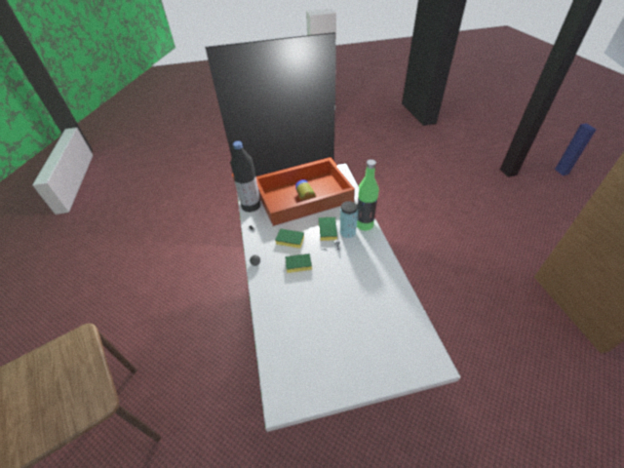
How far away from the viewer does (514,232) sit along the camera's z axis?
2.329 meters

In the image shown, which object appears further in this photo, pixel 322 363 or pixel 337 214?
pixel 337 214

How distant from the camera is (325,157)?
1.928m

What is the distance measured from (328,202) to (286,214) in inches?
7.40

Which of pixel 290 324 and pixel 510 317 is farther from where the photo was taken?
pixel 510 317

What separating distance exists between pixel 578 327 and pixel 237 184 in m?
1.932

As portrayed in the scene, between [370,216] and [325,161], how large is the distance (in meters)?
0.428

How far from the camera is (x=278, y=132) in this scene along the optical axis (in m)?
1.753

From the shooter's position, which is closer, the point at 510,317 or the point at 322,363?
the point at 322,363

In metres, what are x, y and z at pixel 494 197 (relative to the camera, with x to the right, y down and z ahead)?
(1.414, -0.283, 2.595)

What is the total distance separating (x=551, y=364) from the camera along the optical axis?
5.540 ft

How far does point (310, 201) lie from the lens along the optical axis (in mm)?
1385

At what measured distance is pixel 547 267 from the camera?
1942 mm

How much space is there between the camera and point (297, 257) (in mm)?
1236

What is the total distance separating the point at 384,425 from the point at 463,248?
1262 millimetres

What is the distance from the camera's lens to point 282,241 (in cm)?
129.9

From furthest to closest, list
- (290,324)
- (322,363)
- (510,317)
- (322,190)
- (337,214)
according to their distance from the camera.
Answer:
(510,317) > (322,190) > (337,214) > (290,324) > (322,363)

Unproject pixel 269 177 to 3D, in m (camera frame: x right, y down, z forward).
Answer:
(-0.193, -0.256, 1.530)

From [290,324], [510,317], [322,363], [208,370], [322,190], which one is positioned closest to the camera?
[322,363]

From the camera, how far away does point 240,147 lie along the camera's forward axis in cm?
127.3

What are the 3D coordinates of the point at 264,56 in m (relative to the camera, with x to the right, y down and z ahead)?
(-0.209, -0.787, 1.485)

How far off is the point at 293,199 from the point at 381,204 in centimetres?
124.4

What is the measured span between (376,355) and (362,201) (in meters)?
0.550
